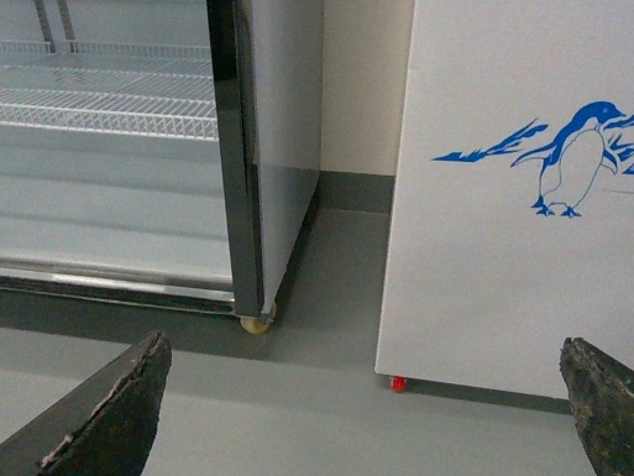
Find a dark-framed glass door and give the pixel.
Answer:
[74, 105]

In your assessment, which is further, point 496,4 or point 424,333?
point 424,333

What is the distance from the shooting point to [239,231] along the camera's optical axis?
1.972 feet

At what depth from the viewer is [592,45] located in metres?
0.419

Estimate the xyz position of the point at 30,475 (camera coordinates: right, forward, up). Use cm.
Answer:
(-3.6, 6.1, -3.0)

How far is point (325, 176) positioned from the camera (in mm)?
1096

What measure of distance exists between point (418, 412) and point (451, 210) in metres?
0.306

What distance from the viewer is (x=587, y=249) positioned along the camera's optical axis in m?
0.504

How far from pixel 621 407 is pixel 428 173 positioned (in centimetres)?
44.2

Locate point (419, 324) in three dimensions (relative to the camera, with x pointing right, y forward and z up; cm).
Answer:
(12.6, 60.5, -10.7)

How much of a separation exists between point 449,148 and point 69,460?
18.47 inches

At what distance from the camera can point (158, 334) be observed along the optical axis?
0.099 m

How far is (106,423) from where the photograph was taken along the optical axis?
2.93 inches

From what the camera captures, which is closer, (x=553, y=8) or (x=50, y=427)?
(x=50, y=427)

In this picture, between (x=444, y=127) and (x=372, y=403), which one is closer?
(x=444, y=127)

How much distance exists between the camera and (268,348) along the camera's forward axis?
0.778 meters

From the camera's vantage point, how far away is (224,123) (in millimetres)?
525

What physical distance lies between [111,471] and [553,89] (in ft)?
1.546
